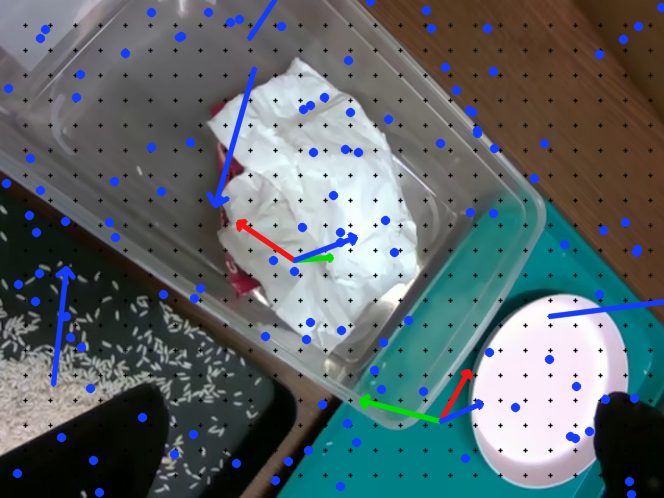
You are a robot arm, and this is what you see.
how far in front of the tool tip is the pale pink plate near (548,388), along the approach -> About 26.9 cm.
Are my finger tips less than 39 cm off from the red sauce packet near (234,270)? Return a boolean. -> True
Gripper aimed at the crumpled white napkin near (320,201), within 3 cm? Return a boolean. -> False
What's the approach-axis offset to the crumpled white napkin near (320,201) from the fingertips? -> About 21.5 cm.
